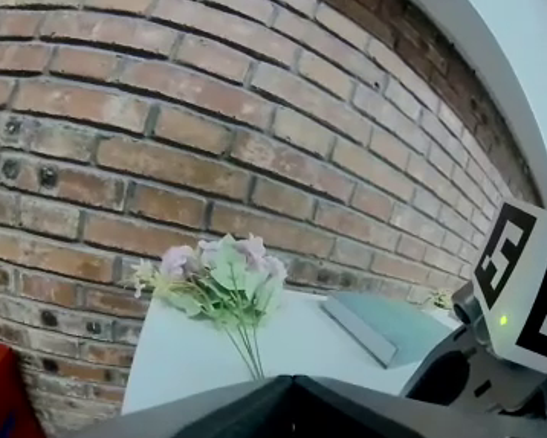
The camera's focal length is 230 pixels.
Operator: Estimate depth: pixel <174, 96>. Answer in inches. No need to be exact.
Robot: 13
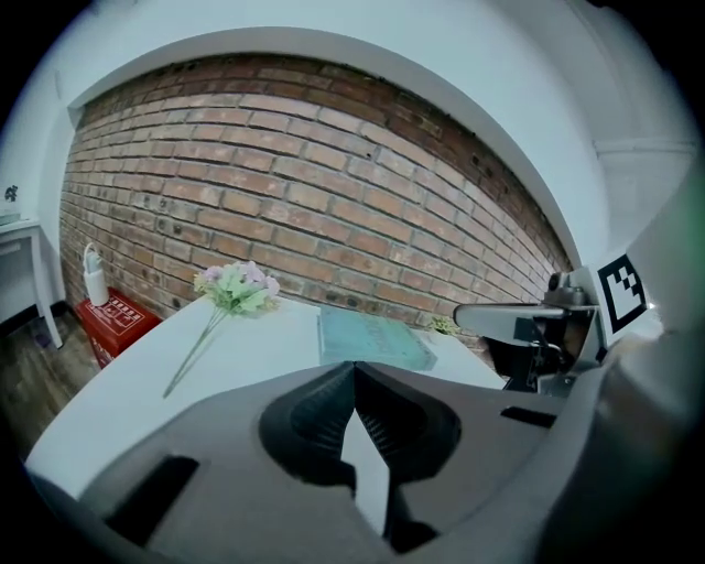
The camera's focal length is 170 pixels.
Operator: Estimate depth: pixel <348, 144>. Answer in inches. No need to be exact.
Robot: 14
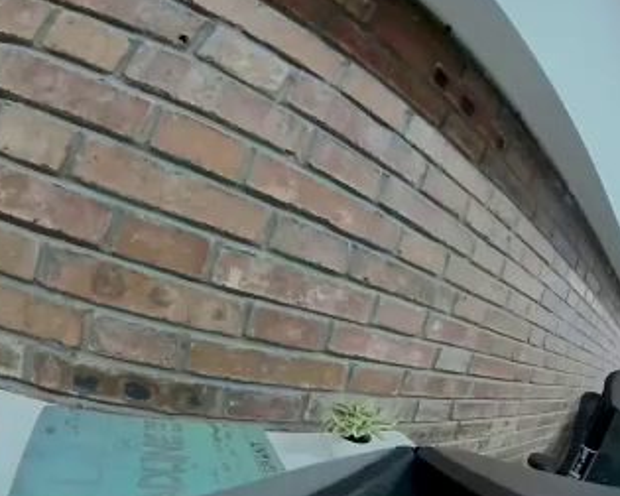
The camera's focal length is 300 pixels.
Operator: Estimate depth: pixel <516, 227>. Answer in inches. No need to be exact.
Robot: 22
